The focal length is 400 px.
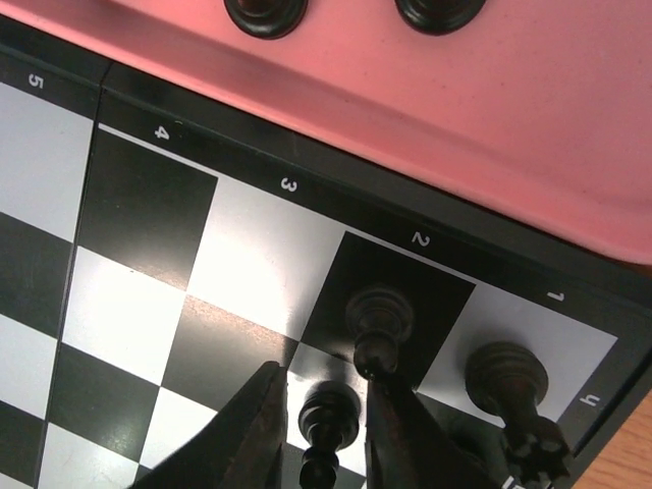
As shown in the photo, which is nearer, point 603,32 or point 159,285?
point 603,32

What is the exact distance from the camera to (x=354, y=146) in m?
0.086

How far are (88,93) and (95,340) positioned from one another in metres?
0.066

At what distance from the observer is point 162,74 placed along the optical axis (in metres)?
0.088

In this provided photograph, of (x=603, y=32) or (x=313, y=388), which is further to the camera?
(x=313, y=388)

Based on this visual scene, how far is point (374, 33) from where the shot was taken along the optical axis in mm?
90

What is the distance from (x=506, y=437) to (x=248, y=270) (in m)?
0.065

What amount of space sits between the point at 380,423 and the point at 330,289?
3.1cm

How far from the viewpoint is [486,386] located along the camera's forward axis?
0.087 meters

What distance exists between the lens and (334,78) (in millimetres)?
94

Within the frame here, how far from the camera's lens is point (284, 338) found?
0.332 ft

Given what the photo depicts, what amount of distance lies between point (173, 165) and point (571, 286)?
9.3cm

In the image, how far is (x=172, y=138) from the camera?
0.299 feet

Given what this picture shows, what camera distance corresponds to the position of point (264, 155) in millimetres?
89

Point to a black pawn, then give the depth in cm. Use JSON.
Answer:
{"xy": [328, 418], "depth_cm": 9.7}

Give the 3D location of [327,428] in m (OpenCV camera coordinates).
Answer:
(0.000, 0.044, 0.095)

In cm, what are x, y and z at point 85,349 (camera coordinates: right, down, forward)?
(-6.9, 3.0, 11.3)
